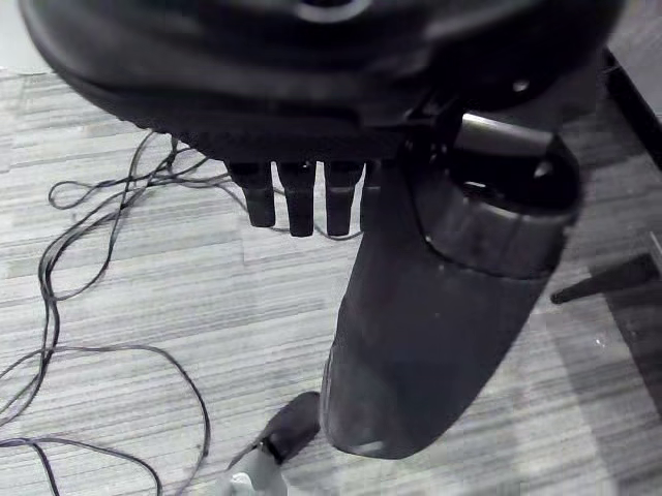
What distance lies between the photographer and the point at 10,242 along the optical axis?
62.7 cm

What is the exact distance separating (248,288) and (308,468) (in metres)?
0.336

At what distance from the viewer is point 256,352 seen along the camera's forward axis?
0.583 metres

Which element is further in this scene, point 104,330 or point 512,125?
point 104,330

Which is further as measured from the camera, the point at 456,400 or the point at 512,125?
the point at 456,400

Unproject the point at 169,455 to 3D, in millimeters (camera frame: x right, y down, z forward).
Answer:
(-294, 325, 521)

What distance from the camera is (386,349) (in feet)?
0.252

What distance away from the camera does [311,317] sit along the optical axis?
2.005 ft

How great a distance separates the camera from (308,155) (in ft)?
0.204

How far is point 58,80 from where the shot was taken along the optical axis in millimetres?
783

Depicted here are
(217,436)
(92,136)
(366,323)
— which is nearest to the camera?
(366,323)

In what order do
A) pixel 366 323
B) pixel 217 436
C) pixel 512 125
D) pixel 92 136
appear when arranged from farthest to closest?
pixel 92 136 → pixel 217 436 → pixel 366 323 → pixel 512 125

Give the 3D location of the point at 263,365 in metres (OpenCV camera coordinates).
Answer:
(-0.152, 0.194, 0.577)

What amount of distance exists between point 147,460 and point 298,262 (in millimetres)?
420

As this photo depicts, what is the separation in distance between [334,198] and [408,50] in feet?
0.269

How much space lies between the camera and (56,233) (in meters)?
0.640

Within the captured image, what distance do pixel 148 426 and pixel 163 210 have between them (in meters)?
0.417

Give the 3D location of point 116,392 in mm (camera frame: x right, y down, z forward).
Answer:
(-401, 231, 547)

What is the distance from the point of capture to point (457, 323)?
0.067 m

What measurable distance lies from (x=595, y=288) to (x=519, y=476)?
0.381m

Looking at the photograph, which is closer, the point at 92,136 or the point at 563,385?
the point at 563,385

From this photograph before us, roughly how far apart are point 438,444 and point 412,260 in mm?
602

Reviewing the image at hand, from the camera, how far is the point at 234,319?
1.975ft
